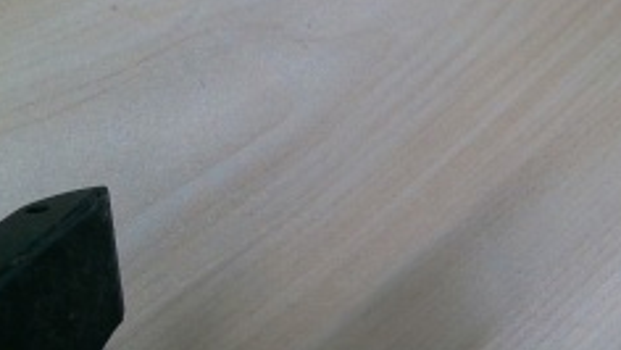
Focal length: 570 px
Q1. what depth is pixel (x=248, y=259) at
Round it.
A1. The depth of pixel (x=248, y=259) is 12 centimetres.

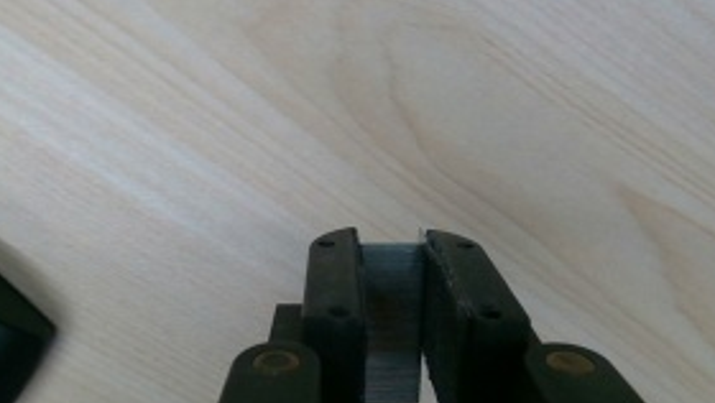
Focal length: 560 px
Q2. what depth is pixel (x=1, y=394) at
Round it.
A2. The depth of pixel (x=1, y=394) is 15 centimetres.

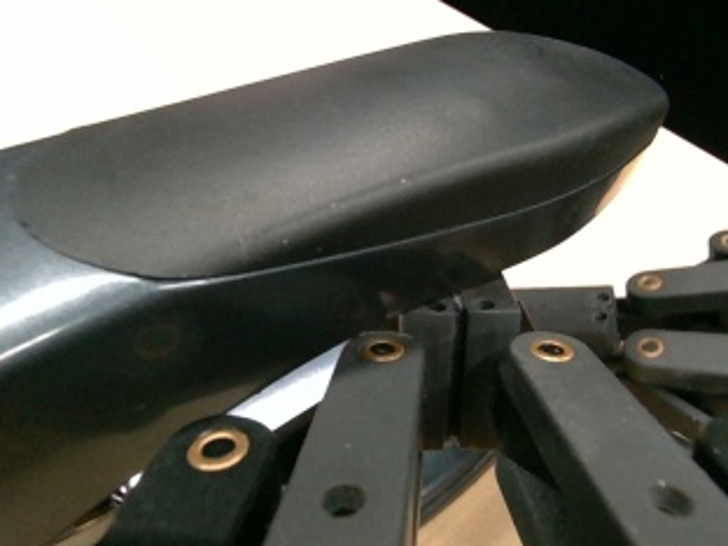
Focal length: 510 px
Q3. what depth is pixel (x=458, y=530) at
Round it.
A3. The depth of pixel (x=458, y=530) is 12 centimetres.

